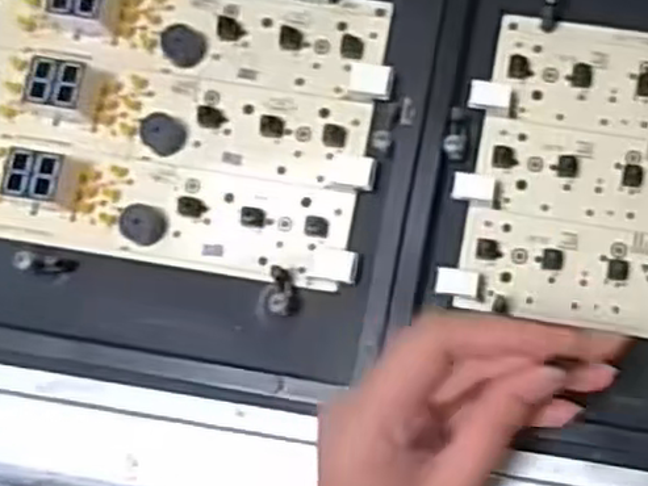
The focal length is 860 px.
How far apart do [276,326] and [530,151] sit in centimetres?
13.1

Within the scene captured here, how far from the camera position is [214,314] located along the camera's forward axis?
0.381 meters

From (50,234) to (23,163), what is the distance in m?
0.032

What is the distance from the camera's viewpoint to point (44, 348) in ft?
1.298

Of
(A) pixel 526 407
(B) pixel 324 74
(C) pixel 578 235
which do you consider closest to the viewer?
(A) pixel 526 407

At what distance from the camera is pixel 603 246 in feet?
1.145

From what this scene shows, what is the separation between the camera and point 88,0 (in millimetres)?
410

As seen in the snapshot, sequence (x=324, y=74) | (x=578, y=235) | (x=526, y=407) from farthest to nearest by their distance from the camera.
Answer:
1. (x=324, y=74)
2. (x=578, y=235)
3. (x=526, y=407)

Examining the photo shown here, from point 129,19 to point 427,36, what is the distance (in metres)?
0.134

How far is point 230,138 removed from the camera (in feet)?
1.308

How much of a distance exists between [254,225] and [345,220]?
39mm

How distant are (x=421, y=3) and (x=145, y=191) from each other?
146 mm

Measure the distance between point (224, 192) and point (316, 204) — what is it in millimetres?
41

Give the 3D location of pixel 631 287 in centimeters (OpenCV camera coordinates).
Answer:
(12.9, 1.8, 34.2)

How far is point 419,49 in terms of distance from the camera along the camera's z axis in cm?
38.5

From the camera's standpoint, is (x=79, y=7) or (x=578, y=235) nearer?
(x=578, y=235)

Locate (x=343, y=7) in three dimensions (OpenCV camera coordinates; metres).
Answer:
(0.013, -0.103, 0.402)

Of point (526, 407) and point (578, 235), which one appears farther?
point (578, 235)

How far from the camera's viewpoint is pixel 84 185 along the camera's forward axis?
1.336ft

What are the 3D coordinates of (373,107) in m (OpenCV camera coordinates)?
(0.025, -0.058, 0.387)

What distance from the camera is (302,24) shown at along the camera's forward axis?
1.323 feet

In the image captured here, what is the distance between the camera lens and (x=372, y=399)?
273 millimetres
